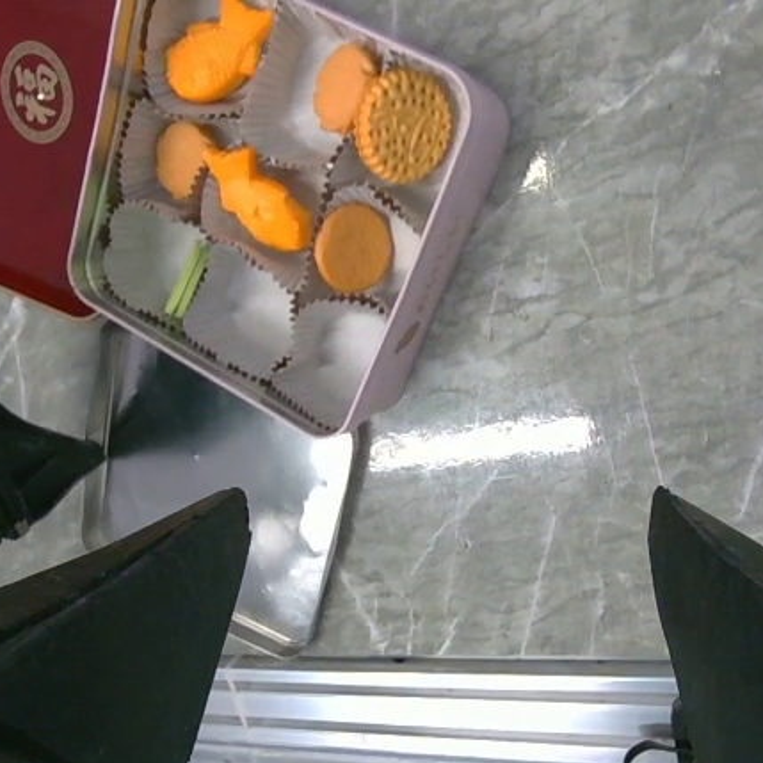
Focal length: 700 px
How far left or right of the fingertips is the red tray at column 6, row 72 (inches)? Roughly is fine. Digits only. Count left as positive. 11
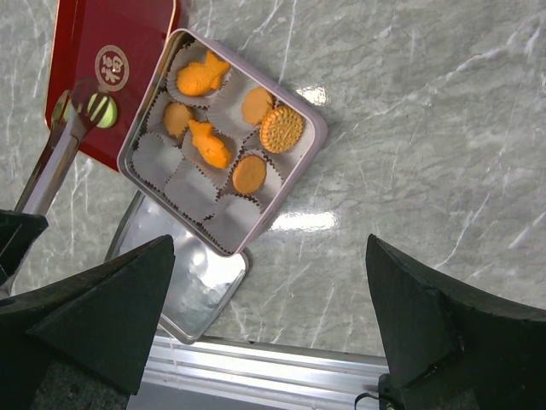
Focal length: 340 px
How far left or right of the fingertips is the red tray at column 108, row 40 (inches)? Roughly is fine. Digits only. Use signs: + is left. 8
